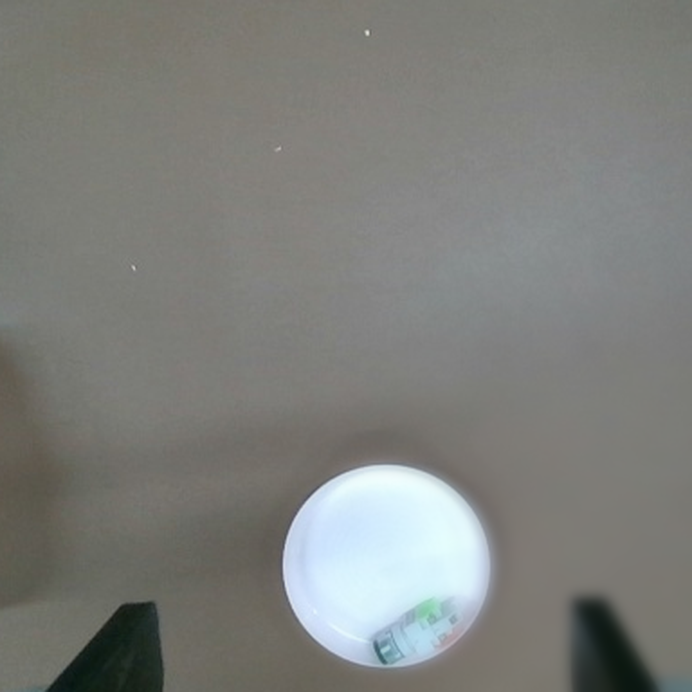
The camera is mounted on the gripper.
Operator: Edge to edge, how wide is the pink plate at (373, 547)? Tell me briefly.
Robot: Around 18.5 cm, I'd say.
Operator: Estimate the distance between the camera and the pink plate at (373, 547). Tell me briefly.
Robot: About 63.0 cm.
